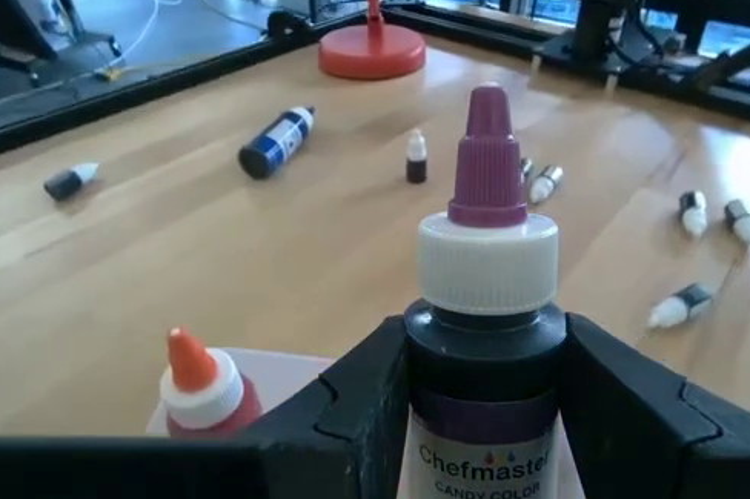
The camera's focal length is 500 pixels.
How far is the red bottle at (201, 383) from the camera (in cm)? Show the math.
Actual span: about 3.3 cm
Opposite edges: (160, 383), (251, 383)
Span in pixels = 251 - 160 = 91 px
Distance from the camera = focal length * actual span / span in pixels = 500 * 3.3 / 91 = 18.1 cm
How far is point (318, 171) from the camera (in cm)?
47.5
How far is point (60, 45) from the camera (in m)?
2.963
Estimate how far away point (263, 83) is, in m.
0.635
